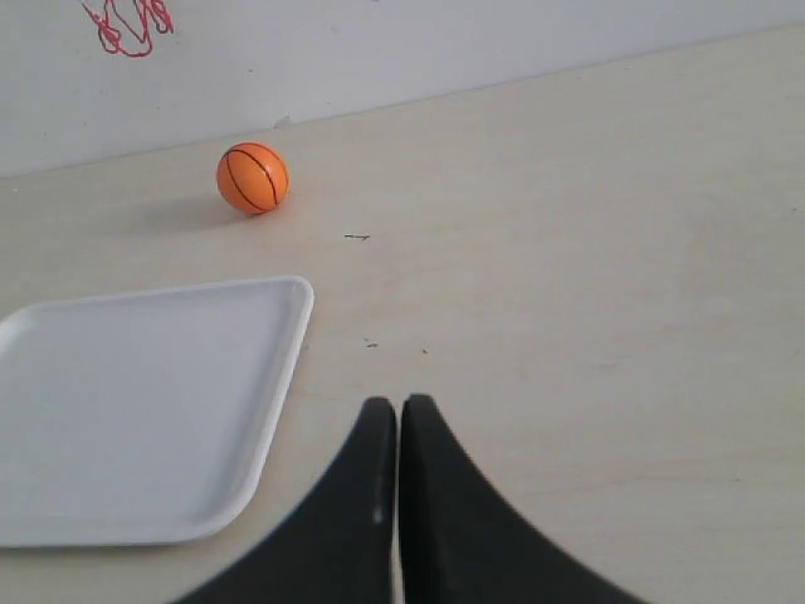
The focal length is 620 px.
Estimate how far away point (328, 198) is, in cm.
53.6
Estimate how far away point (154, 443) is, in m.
0.36
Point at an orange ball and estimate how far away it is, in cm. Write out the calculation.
Position in the image: (253, 176)
Edge pixels: (216, 178), (288, 178)
Size in pixels = 288 - 216 = 72 px
Actual size ≈ 5.8 cm
Depth = focal length × actual size / size in pixels = 620 × 5.8 / 72 = 49.9 cm
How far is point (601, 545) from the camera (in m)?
0.26
